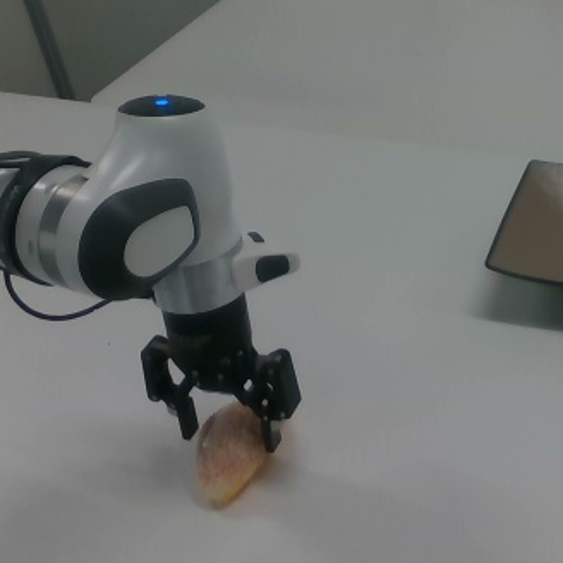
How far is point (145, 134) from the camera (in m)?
0.801
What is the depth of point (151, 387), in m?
0.978
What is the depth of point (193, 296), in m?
0.868
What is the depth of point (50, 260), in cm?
77.6
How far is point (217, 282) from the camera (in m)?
0.871
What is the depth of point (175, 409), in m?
0.983
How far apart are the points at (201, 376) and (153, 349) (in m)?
0.053
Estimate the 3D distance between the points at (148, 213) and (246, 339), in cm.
19.7
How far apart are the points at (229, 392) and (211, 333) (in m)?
0.081
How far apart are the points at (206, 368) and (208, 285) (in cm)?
11.0
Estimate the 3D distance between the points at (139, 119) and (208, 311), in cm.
18.9
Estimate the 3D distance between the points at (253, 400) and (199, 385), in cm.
5.6
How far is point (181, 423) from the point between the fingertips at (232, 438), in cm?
5.1
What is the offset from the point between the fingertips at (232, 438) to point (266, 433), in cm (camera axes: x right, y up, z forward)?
3.5, 1.3, -3.6
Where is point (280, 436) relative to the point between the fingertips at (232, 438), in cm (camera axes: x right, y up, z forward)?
4.7, 0.9, -3.1
